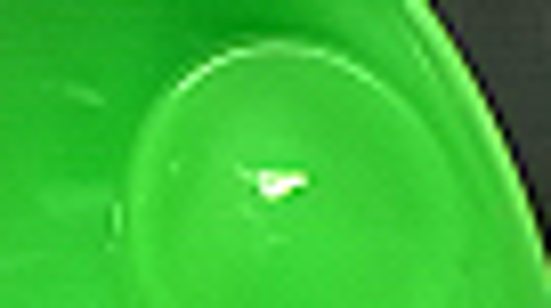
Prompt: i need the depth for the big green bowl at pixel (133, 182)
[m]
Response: approximately 0.192 m

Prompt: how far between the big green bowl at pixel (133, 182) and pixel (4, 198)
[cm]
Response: approximately 2.9 cm

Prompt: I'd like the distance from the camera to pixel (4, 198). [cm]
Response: approximately 18.9 cm

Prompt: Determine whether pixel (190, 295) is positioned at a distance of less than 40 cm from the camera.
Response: yep

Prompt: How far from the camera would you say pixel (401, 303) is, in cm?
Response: approximately 15.6 cm

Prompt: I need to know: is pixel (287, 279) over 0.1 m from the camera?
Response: yep

